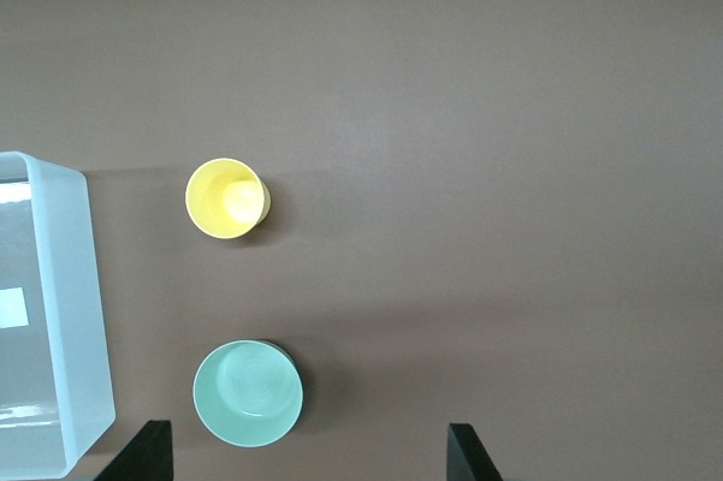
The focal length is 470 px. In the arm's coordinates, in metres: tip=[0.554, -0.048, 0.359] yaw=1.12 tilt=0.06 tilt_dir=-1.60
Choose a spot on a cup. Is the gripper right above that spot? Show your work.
Cup: at (226, 197)
Where the gripper would land: (351, 271)
Offset right in the picture ≈ -0.140 m
Offset up in the picture ≈ 0.087 m
Picture right, in the arm's axes = (cos(yaw), sin(yaw)) = (cos(1.12), sin(1.12)) = (0.436, 0.900)
Picture up, in the arm's axes = (-sin(yaw), cos(yaw)) = (-0.900, 0.436)
Move = offset right × picture right + offset up × picture up = -0.140 × (0.436, 0.900) + 0.087 × (-0.900, 0.436) = (-0.139, -0.088) m
New position = tip + move = (0.554, -0.048) + (-0.139, -0.088) = (0.415, -0.136) m
Length of the move = √((-0.139)² + (-0.088)²) = 0.165 m
Lined up (within 0.02 m)? 0.165 ≥ 0.02, so no
